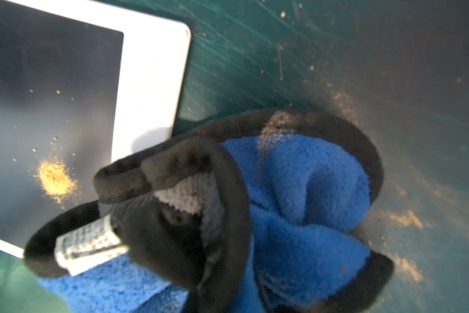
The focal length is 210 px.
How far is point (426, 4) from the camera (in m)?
0.072
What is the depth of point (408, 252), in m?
0.098
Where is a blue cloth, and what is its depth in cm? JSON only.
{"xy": [305, 180], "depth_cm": 8.1}
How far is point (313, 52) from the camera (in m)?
0.081
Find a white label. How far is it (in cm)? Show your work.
Location: (91, 245)
Edges: (56, 260), (115, 234)
Size in pixels = √((115 − 56)² + (260 − 234)²) = 64 px
Physical size ≈ 2.5 cm
Depth = focal length × physical size / size in pixels = 210 × 2.5 / 64 = 8.2 cm
